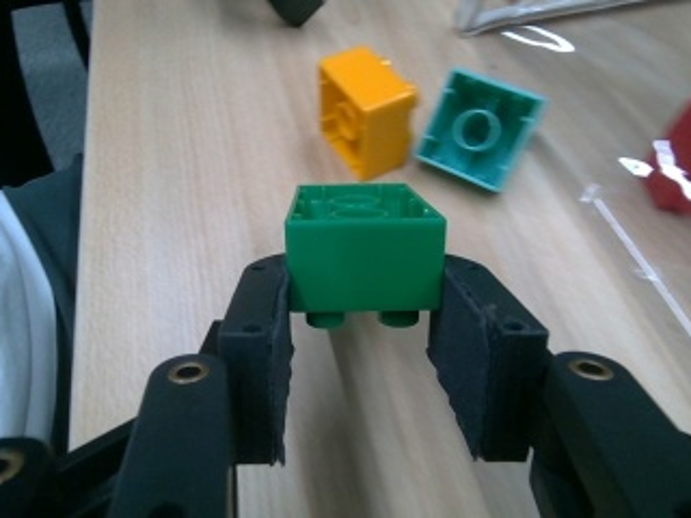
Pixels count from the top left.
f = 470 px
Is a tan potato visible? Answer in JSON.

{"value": false}

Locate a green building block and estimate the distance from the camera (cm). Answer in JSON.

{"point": [363, 253], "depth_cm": 9.1}

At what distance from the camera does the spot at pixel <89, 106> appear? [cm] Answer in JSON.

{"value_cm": 19.4}

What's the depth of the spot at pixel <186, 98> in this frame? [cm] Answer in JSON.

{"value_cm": 19.6}

